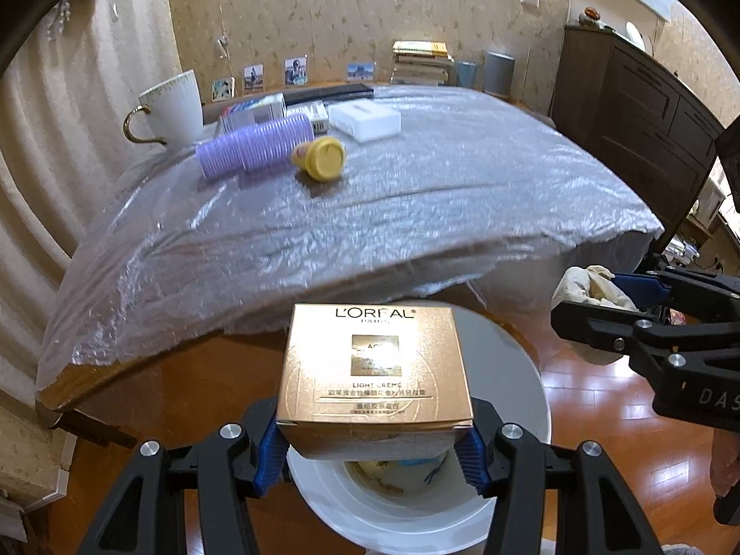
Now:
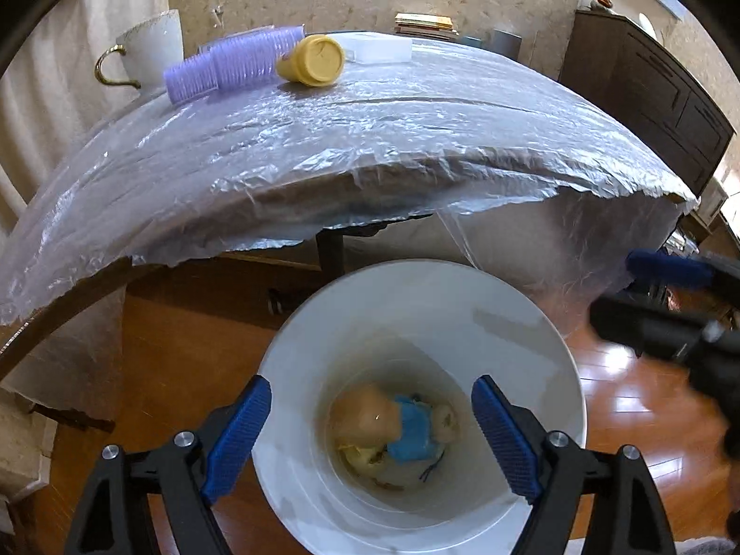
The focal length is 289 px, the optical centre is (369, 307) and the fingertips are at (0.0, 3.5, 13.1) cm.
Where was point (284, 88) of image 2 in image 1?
[300, 179]
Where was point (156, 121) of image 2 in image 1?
[197, 196]
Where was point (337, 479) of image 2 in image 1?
[350, 480]
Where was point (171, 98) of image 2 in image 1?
[205, 175]
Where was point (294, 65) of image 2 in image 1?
[306, 164]
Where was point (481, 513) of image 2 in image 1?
[468, 505]
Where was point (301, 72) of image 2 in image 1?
[313, 171]
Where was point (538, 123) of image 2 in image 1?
[497, 199]
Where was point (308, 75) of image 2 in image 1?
[318, 174]
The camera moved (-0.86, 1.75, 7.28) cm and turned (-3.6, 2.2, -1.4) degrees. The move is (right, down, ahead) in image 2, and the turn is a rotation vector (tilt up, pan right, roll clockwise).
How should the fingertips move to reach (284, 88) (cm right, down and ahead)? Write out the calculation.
Same point in image 1: (300, 179)
Lens distortion: too large to triangulate
Estimated depth ≈ 13.9 cm
Right of the camera ≈ -5.4 cm
Down from the camera ≈ -13.9 cm
From the fingertips = (right, down, depth) - fingertips = (-5.4, -13.9, 13.9) - (0.0, 3.5, 13.1) = (-5.4, -17.4, 0.8) cm
Between the fingers? no
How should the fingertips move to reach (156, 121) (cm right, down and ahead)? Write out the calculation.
Same point in image 1: (197, 196)
Lens distortion: too large to triangulate
Estimated depth ≈ 13.4 cm
Right of the camera ≈ -15.6 cm
Down from the camera ≈ -13.6 cm
From the fingertips = (right, down, depth) - fingertips = (-15.6, -13.6, 13.4) - (0.0, 3.5, 13.1) = (-15.6, -17.1, 0.3) cm
Between the fingers? no
